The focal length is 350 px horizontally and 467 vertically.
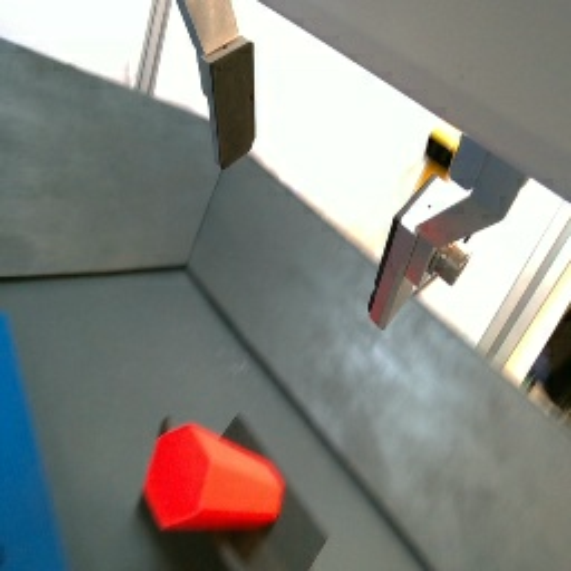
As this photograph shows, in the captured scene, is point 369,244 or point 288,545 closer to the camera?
point 288,545

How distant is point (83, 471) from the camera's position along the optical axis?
283mm

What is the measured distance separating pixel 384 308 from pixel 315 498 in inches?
11.51

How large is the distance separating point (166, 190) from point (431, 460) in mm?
470

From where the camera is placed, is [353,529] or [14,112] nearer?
[353,529]

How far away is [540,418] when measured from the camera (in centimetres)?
41.3

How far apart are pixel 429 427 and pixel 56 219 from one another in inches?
19.38

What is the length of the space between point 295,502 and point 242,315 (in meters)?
0.25

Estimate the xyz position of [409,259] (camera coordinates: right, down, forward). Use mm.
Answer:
(43, -7, 115)

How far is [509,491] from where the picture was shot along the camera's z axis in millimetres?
387

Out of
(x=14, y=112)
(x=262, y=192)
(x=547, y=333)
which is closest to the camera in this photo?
(x=14, y=112)

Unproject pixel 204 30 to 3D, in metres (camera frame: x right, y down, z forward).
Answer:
(-0.026, -0.067, 0.120)

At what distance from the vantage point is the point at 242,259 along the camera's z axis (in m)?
0.56

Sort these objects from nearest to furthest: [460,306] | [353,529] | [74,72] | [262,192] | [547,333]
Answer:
[353,529]
[74,72]
[547,333]
[460,306]
[262,192]

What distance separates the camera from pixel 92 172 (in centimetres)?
46.1

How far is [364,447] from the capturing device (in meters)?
0.42

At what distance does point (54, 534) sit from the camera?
0.653 ft

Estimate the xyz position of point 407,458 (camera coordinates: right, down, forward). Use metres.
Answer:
(0.153, 0.152, 0.414)

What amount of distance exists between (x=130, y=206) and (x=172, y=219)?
2.87 inches

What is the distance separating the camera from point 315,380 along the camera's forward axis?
466mm

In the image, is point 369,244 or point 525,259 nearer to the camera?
point 525,259

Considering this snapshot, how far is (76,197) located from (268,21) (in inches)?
19.59

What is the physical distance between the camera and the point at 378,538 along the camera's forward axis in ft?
1.23
